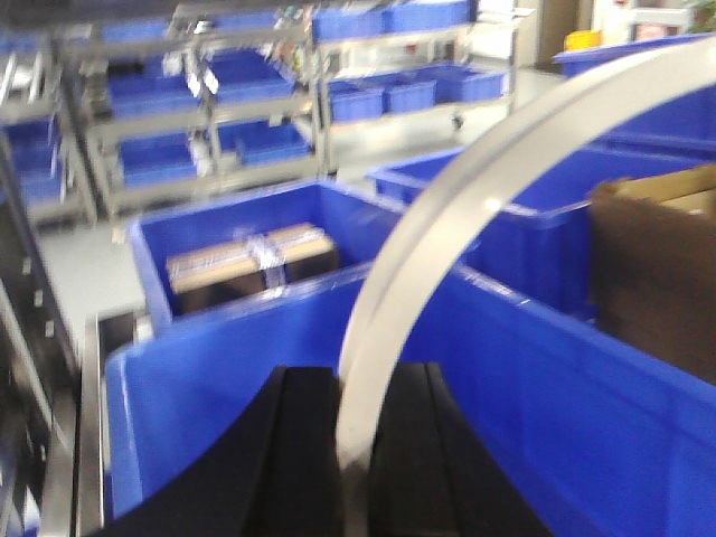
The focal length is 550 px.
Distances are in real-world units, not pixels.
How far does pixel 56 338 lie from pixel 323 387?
0.77 m

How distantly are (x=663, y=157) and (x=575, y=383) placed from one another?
1.908ft

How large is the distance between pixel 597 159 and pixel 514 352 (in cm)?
55.4

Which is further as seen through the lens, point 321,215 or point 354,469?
point 321,215

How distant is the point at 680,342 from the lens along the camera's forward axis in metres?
0.59

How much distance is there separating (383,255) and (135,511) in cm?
6.7

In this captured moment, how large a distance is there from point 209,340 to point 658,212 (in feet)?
1.58

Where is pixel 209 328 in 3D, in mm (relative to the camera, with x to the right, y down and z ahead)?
(-125, 78, 511)

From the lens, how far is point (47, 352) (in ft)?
2.40

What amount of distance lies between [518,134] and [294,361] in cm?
46.6

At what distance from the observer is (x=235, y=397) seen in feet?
1.76

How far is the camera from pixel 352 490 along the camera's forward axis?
0.10 m

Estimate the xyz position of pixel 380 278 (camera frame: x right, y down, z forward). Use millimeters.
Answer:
(7, 7, 117)

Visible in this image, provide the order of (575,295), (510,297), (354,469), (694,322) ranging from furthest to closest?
1. (575,295)
2. (694,322)
3. (510,297)
4. (354,469)

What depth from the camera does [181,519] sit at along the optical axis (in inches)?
2.65

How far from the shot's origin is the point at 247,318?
0.53 meters

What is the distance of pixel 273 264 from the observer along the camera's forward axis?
859mm

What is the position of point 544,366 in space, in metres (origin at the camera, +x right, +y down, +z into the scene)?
(0.161, 0.100, 0.454)

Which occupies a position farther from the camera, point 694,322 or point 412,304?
point 694,322

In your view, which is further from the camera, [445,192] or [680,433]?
[680,433]

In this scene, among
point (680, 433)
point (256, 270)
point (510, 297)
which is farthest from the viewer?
point (256, 270)

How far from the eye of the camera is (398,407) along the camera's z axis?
0.315ft

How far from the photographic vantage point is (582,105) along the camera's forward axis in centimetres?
11.2
